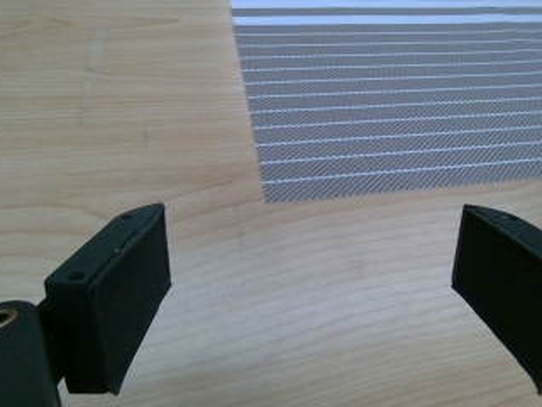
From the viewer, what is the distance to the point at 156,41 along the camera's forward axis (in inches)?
9.63

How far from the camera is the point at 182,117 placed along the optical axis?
0.686 ft

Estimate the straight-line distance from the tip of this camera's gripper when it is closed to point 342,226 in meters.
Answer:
0.070

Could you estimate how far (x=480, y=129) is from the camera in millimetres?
223

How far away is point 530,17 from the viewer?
12.00 inches

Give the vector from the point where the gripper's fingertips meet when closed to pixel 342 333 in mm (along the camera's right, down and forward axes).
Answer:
(17, 47, 39)

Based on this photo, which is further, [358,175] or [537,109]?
[537,109]

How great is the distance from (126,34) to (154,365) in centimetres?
21.1

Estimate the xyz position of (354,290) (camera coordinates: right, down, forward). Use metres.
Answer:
(0.037, 0.039, 0.161)

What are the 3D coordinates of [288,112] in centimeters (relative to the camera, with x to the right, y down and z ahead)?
(1.1, -5.4, 21.8)

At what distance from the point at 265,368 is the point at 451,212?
0.122 m

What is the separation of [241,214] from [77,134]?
10.0 cm

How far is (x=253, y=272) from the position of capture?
0.533ft

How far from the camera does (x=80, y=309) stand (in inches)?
2.51

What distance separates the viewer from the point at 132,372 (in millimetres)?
138

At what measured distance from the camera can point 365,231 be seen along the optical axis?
7.00 inches

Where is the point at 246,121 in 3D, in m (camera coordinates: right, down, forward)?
(-0.014, -0.047, 0.211)

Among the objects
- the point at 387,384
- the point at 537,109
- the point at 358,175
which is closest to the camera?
the point at 387,384

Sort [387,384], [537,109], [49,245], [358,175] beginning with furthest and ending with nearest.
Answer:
[537,109], [358,175], [49,245], [387,384]

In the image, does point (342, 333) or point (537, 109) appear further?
point (537, 109)

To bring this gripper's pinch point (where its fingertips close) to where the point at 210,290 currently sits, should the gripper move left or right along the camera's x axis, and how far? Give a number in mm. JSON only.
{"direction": "left", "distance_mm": 38}

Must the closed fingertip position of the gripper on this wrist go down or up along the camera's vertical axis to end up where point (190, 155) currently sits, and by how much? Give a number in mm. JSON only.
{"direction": "up", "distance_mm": 32}

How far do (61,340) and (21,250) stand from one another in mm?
118

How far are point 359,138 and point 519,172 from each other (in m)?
0.093

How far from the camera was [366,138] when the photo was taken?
8.32 inches

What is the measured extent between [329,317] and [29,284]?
0.411 feet

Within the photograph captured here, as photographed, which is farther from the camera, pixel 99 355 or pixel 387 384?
pixel 387 384
